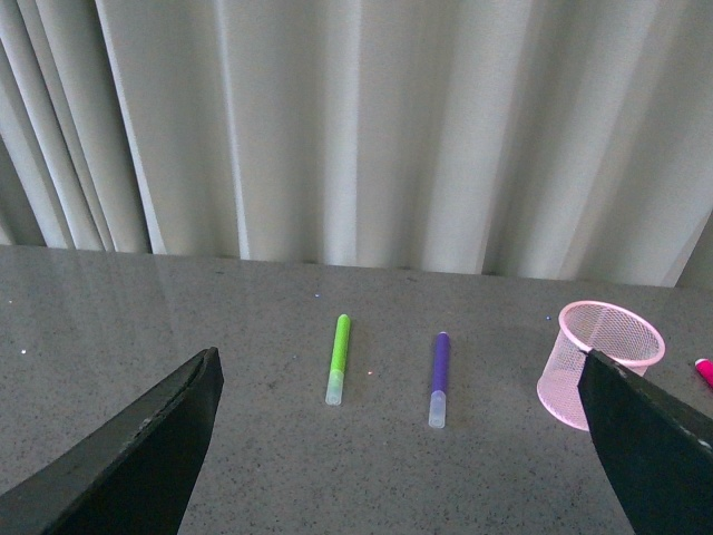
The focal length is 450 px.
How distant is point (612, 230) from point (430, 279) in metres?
0.29

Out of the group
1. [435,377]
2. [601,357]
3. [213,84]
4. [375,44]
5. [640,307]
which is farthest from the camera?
[640,307]

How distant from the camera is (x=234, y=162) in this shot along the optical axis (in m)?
0.59

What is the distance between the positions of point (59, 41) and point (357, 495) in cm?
58.3

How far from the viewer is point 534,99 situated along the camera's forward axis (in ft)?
1.88

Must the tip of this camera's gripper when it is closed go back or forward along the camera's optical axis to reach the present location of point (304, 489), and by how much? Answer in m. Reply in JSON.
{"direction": "forward", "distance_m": 0.262}

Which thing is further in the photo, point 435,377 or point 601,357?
point 435,377

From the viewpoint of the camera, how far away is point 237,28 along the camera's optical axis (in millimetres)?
506

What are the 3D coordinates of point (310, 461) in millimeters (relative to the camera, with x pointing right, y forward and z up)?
(-40, 386, -164)

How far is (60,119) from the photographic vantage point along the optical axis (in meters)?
0.56

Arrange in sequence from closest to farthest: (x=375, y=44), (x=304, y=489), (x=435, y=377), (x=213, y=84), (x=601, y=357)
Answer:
(x=601, y=357), (x=304, y=489), (x=435, y=377), (x=375, y=44), (x=213, y=84)

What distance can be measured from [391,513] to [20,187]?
700mm

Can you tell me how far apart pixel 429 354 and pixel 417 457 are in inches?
5.63

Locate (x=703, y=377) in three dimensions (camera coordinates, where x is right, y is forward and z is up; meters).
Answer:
(0.398, 0.505, -0.118)

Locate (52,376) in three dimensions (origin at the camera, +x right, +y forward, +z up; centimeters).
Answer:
(-31.7, 46.0, -10.7)

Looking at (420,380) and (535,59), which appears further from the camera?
(535,59)

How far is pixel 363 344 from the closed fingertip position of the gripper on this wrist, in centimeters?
42.5

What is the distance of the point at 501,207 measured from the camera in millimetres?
646

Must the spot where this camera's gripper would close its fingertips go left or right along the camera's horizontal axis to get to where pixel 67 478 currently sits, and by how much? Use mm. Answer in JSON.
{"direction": "left", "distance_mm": 50}

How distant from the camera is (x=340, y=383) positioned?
0.46m

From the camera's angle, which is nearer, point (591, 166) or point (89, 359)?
point (89, 359)

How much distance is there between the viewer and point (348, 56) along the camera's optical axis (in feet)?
1.70

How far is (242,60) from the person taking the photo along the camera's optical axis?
0.53 meters

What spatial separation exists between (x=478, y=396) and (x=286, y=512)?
22.3cm

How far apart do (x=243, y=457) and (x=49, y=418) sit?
19.4cm

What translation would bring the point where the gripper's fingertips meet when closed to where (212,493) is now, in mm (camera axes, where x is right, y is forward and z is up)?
(-126, 256, -156)

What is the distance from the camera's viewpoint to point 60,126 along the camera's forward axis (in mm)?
576
